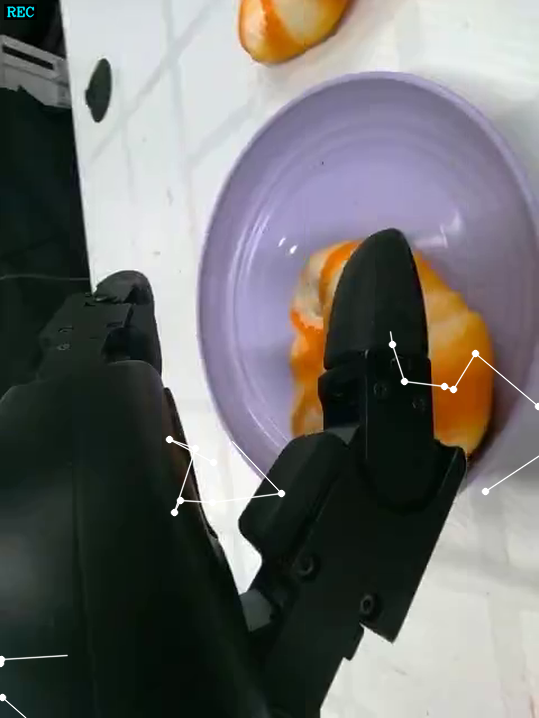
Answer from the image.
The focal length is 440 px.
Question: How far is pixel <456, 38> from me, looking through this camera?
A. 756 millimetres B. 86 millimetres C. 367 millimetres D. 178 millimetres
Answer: D. 178 millimetres

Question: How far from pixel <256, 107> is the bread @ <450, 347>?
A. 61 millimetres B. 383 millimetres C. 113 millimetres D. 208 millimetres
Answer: D. 208 millimetres

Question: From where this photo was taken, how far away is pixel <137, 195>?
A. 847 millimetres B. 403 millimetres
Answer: B. 403 millimetres

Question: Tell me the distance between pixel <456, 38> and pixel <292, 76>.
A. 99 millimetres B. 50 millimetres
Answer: A. 99 millimetres

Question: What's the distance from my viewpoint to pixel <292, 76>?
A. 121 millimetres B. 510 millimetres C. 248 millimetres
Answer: C. 248 millimetres

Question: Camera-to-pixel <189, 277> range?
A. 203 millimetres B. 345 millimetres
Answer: B. 345 millimetres

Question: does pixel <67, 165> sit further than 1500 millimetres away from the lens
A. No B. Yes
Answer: A. No

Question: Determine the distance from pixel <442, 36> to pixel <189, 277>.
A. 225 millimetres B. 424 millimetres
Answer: A. 225 millimetres

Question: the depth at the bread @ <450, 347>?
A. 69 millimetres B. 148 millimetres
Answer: B. 148 millimetres

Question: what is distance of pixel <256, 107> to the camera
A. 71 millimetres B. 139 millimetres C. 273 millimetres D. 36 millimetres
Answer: C. 273 millimetres

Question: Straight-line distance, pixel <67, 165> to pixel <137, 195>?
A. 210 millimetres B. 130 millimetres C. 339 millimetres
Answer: C. 339 millimetres

